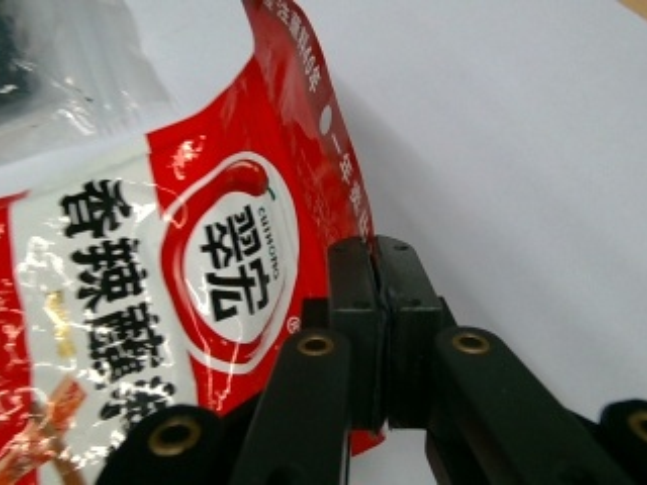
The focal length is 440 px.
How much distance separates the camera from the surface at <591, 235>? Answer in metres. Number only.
0.173

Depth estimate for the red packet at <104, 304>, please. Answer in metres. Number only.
0.164

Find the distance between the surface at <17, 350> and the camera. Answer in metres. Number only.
0.156

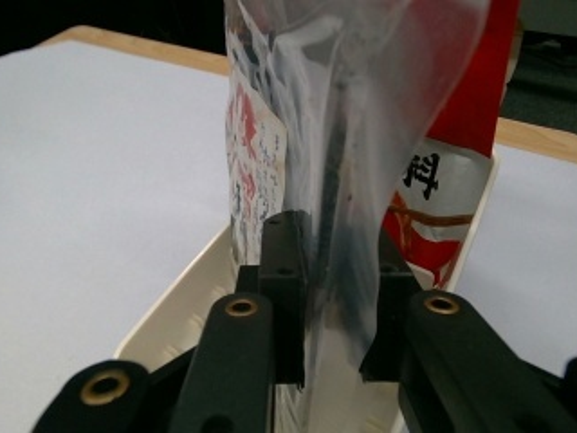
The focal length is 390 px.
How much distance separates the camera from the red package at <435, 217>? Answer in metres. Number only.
0.203

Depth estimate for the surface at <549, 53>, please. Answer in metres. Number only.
1.792

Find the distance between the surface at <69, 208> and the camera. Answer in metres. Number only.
0.360

